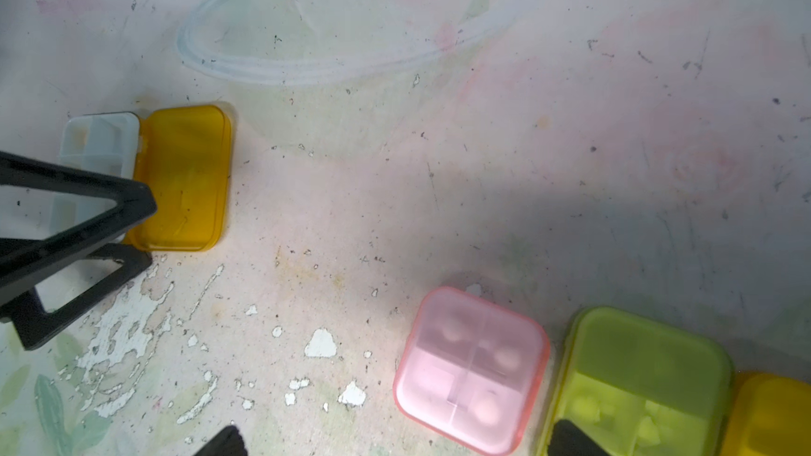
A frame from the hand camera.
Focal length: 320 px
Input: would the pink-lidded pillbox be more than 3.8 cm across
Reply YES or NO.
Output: YES
